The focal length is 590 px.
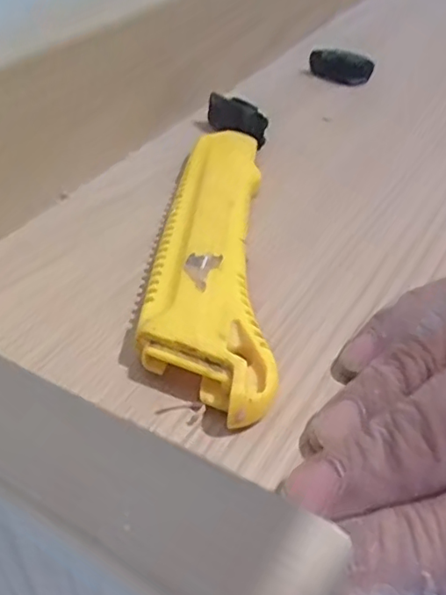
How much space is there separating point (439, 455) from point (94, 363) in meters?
0.088

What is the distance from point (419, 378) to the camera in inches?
5.05

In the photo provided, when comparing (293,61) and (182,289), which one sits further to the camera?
(293,61)

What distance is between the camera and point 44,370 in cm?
15.5

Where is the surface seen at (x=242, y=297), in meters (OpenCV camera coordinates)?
(0.005, 0.000, 0.163)

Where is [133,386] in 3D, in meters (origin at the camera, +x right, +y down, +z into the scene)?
(-0.023, 0.023, 0.149)

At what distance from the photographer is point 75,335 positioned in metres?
0.165

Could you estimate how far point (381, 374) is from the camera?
133 millimetres

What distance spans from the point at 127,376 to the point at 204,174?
0.286 ft

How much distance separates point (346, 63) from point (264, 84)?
4.7cm

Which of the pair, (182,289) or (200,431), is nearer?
(200,431)

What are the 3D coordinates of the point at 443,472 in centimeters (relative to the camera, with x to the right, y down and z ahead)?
(4.1, 3.3, 11.2)

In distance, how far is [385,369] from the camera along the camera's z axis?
0.134 metres

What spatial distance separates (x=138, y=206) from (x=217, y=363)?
0.096m

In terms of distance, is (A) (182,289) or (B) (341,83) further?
(B) (341,83)

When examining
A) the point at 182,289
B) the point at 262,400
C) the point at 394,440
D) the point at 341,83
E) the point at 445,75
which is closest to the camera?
the point at 394,440

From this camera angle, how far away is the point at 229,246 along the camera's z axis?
0.591 ft

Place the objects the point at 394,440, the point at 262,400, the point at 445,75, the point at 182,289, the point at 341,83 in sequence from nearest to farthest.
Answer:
the point at 394,440
the point at 262,400
the point at 182,289
the point at 341,83
the point at 445,75

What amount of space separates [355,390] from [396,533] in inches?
1.39

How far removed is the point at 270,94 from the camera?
0.332m

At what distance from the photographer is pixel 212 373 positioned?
0.141 m

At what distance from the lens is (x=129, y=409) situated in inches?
5.70

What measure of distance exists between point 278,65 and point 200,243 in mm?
183
